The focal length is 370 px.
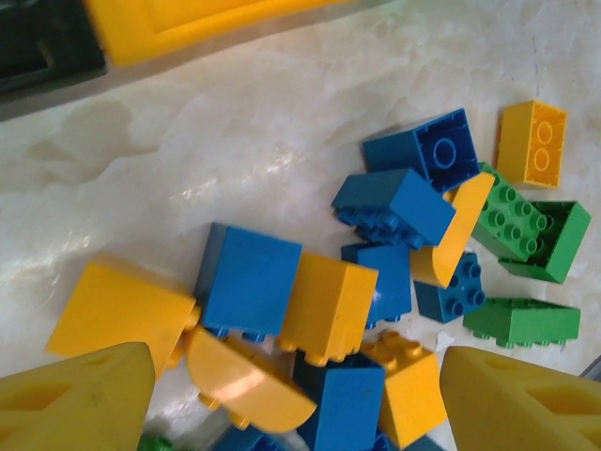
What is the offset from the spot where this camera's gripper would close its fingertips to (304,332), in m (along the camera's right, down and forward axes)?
(0.003, 0.008, 0.057)

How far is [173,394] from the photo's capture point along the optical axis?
16.4 cm

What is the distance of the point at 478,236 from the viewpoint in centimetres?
22.2

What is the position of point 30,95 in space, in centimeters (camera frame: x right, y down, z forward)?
(-8.4, -4.3, 11.7)

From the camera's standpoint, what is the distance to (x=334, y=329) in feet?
0.481

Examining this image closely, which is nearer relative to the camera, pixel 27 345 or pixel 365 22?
pixel 27 345

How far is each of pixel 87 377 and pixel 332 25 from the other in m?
0.182

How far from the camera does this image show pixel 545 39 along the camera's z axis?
0.245 meters

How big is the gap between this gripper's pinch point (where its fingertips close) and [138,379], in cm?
3.8

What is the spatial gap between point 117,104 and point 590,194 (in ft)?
1.051

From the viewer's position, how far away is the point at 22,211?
138mm

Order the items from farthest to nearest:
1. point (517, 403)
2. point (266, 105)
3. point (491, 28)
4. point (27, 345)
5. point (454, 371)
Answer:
point (491, 28) → point (266, 105) → point (27, 345) → point (454, 371) → point (517, 403)

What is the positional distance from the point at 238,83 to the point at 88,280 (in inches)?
4.09

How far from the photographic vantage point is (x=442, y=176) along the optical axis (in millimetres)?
170

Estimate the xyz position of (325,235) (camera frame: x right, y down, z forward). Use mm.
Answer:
(16, 3, 189)

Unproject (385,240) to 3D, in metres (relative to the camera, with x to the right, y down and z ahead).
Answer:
(0.043, 0.005, 0.174)

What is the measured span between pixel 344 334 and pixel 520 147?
0.517ft

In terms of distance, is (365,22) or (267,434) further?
(365,22)

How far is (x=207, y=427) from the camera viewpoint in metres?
0.171

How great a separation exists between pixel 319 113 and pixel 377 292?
94mm

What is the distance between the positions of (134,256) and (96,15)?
0.088 metres

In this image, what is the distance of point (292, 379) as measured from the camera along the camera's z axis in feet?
0.599

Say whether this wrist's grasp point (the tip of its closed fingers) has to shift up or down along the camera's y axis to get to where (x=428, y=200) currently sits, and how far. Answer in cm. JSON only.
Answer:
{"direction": "up", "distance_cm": 4.6}

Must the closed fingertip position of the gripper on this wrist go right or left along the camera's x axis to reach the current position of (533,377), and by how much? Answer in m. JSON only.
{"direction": "right", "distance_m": 0.047}

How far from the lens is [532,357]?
0.260 metres

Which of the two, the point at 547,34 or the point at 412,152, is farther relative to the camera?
the point at 547,34

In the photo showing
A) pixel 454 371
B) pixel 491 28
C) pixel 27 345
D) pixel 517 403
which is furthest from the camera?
pixel 491 28
